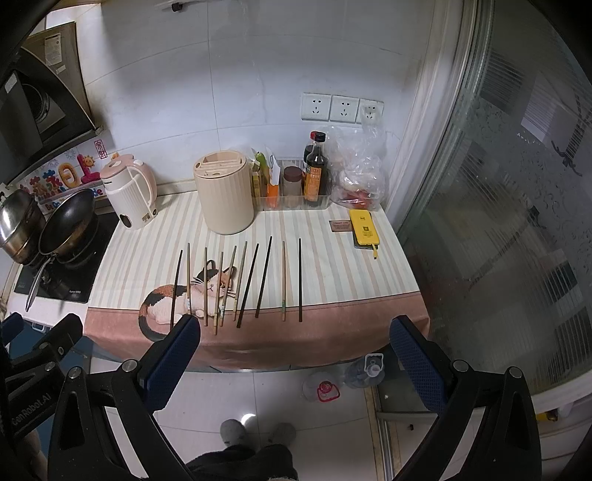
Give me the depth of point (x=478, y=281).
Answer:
0.438m
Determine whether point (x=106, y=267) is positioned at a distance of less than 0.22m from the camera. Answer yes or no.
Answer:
no
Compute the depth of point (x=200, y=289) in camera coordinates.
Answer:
0.506m
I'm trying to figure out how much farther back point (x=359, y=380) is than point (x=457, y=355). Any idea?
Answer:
0.391m
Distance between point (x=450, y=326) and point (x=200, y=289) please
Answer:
0.686m
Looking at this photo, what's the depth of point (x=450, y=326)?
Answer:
0.536m
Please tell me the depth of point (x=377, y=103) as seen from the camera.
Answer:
0.544m
